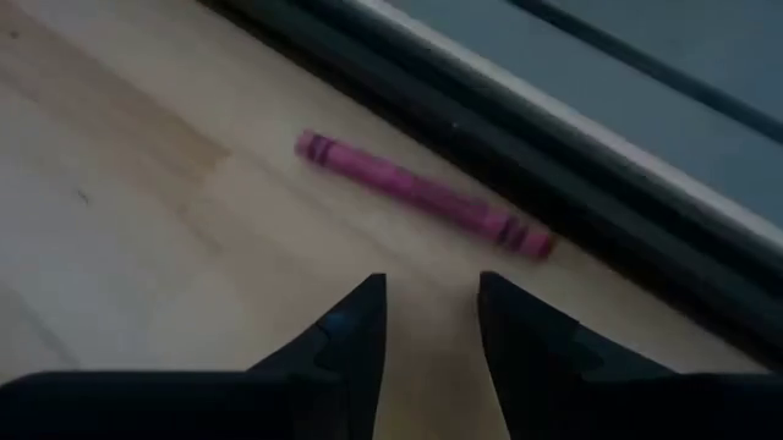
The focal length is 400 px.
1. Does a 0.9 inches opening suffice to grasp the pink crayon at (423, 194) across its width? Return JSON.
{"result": true}
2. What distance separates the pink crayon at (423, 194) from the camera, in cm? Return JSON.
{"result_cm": 12.4}
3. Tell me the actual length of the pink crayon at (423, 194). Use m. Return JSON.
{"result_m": 0.088}
